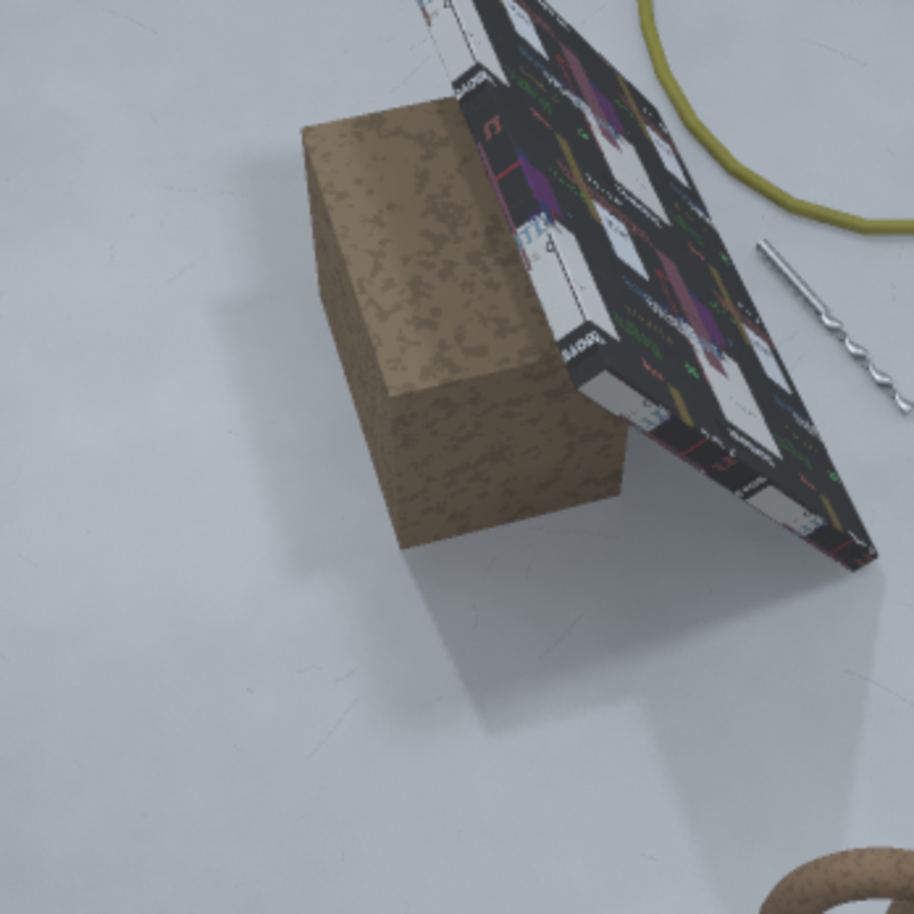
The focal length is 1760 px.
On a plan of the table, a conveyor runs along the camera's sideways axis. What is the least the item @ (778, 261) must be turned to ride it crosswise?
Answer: 29 deg
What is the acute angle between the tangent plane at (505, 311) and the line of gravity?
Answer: 90 deg
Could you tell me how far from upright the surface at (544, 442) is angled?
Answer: 0 deg
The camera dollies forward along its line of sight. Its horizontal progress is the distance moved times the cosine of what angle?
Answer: 56 deg
